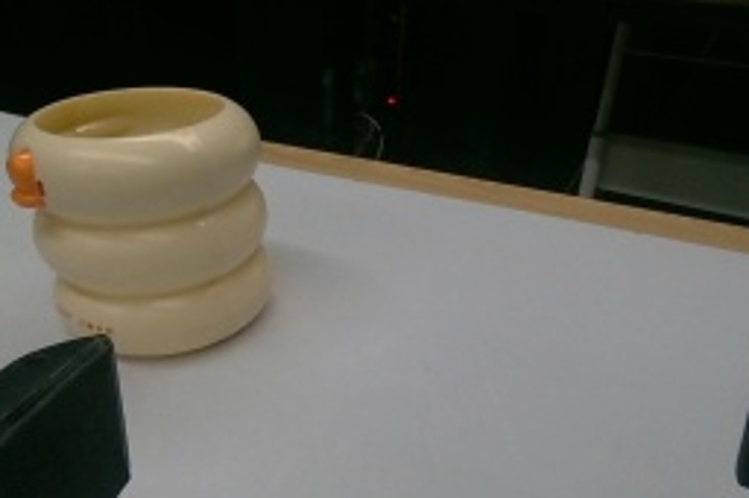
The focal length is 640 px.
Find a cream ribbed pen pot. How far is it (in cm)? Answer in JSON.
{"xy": [133, 159], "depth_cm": 23.2}
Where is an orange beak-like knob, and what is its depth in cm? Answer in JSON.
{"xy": [21, 165], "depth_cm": 23.6}
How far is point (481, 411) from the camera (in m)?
0.258
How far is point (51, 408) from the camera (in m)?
0.071
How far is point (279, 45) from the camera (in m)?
1.529
